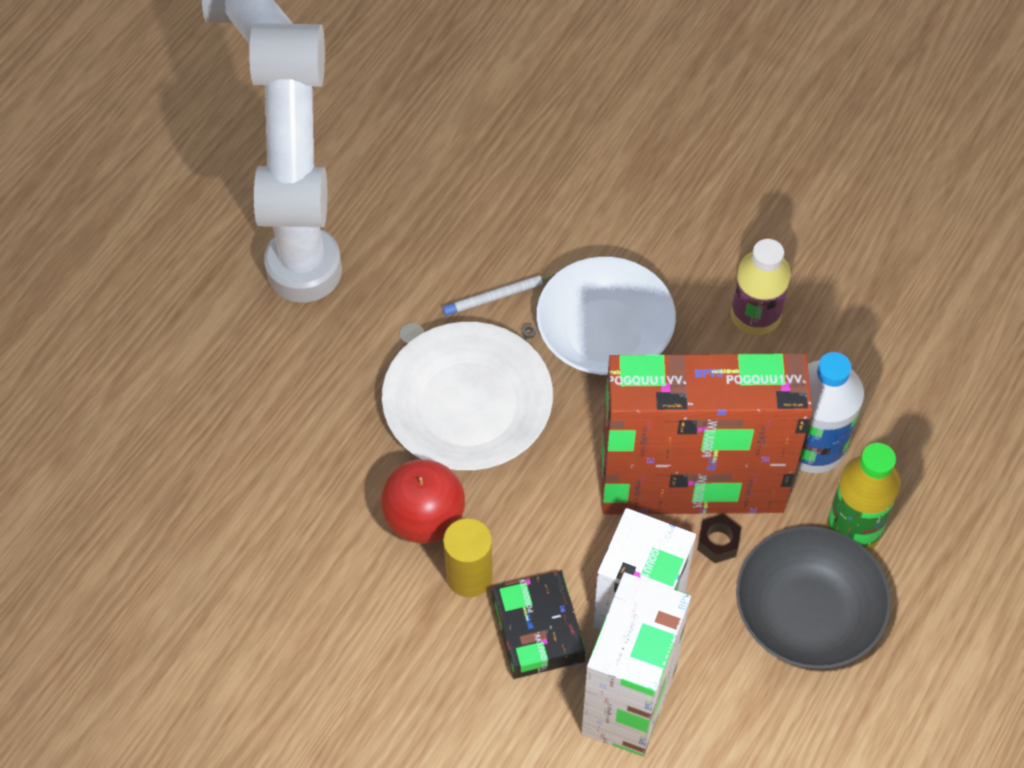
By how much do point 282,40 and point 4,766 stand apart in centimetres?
72.5

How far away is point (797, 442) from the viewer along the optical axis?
1723 mm

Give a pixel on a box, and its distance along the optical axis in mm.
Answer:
(634, 664), 1592 mm

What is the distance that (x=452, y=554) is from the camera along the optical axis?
1.741 m

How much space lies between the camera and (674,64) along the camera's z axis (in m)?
2.133

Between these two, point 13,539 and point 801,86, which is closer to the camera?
point 13,539

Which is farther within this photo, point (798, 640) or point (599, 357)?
point (599, 357)

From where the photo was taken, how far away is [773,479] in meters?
1.788

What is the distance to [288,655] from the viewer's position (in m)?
1.780

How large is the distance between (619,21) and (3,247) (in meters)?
0.735

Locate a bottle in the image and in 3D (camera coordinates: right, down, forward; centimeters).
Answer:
(830, 413), at (30.0, 2.8, 177.9)

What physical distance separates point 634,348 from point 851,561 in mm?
318

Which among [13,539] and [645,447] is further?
[13,539]

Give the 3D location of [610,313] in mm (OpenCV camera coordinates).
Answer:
(103, -73, 1963)

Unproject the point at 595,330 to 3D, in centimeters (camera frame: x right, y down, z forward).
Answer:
(8.6, -5.5, 195.3)

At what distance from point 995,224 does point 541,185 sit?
489 millimetres

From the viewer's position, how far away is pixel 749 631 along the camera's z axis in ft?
5.747

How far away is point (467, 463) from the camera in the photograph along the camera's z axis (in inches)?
73.20

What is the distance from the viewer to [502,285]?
198.5 cm
